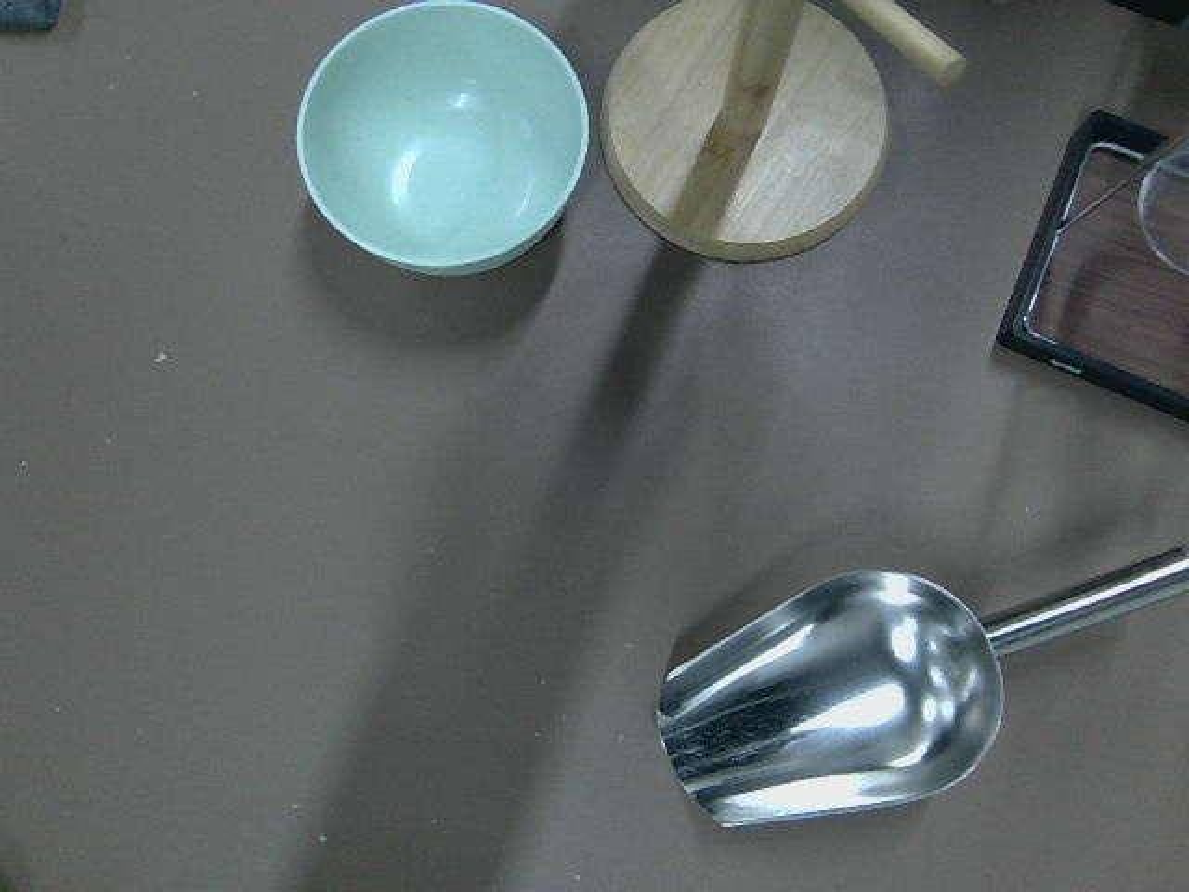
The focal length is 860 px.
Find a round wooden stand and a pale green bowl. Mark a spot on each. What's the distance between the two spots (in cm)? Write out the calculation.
Round wooden stand: at (745, 121), depth ≈ 42.9 cm
Pale green bowl: at (443, 129), depth ≈ 44.4 cm
Offset across the image ≈ 15.4 cm
Depth offset = 44.4 - 42.9 = 1.5 cm
Total distance = sqrt(offset across the image^2 + depth offset^2) = sqrt(15.4^2 + 1.5^2) = 15.5 cm
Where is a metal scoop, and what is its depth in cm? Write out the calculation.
Location: (851, 701)
Edges: (915, 577), (943, 789)
Apparent span = sqrt((943 - 915)^2 + (789 - 577)^2) = 214 px
Real span ≈ 9.0 cm
Depth = focal length * real span / apparent span = 860 * 9.0 / 214 = 36.2 cm
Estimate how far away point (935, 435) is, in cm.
42.7
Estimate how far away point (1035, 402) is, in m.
0.43
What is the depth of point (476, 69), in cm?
43.2
